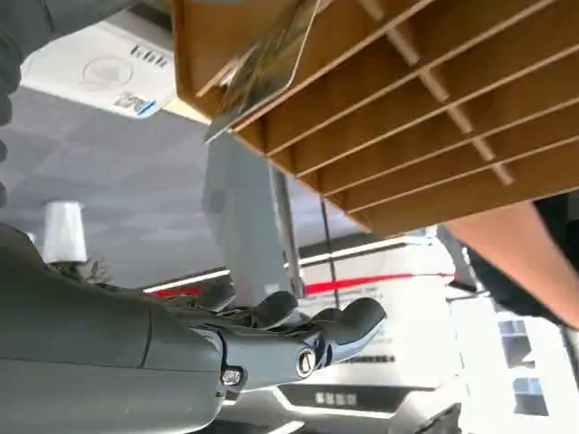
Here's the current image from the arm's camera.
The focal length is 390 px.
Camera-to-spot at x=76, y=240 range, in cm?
248.9 centimetres.
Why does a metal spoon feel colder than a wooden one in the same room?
Metal conducts heat away from your hand faster than wood does.
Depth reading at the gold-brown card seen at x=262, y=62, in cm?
15.1 centimetres.
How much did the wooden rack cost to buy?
Can't tell from the photo.
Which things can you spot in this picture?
Robot hand, slotted wooden rack, card, white device, white cup-like object, someone's arm.
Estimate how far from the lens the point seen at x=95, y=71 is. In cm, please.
23.3 centimetres.
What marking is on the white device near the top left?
A circle outline, dark lettering and a square code.
